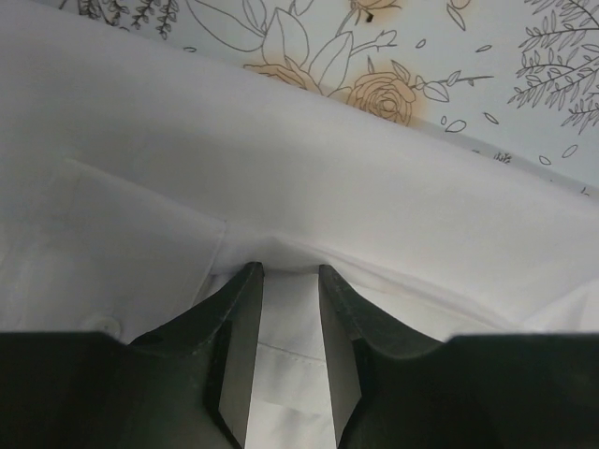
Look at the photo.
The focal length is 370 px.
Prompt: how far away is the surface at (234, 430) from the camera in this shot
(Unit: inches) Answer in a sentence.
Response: The range from the camera to the surface at (234, 430) is 3.2 inches.

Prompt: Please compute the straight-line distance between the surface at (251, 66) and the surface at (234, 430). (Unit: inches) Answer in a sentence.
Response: The actual distance between the surface at (251, 66) and the surface at (234, 430) is close to 4.1 inches.

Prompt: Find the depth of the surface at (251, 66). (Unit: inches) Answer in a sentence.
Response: The camera is separated from the surface at (251, 66) by 4.6 inches.

